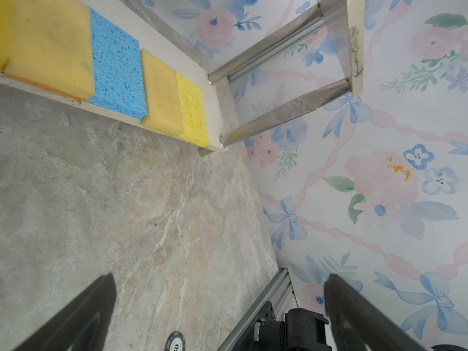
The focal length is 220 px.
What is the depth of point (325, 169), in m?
0.727
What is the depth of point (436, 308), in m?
0.567
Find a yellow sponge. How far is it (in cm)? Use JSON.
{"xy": [162, 119], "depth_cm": 32.2}
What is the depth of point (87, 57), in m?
0.246
